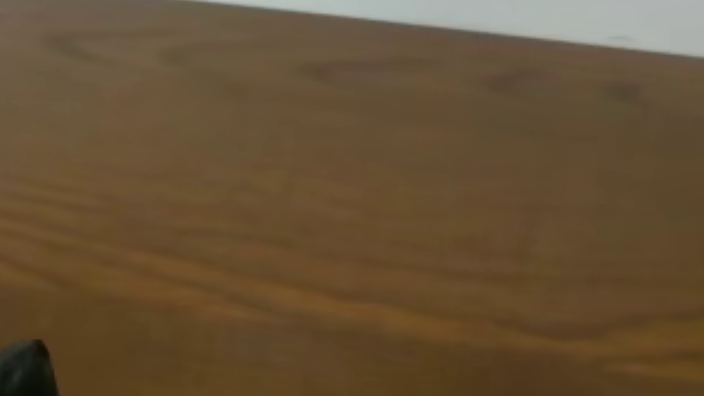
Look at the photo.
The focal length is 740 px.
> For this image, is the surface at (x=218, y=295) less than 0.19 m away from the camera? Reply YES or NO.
NO
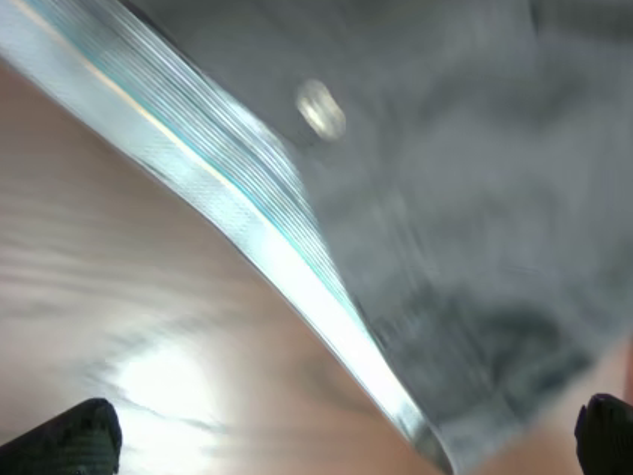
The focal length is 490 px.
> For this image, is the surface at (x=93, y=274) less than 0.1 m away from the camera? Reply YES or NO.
NO
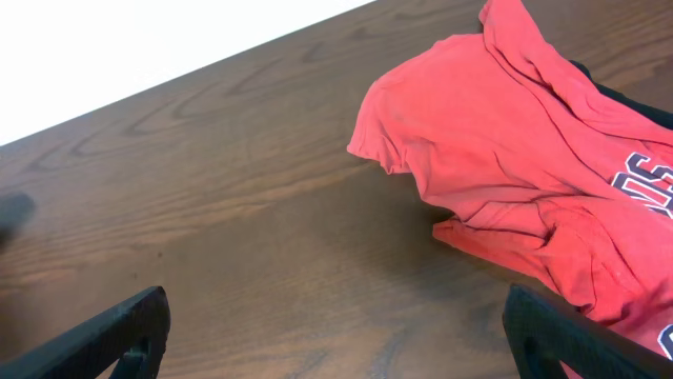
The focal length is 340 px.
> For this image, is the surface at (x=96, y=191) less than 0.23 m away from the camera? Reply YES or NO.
NO
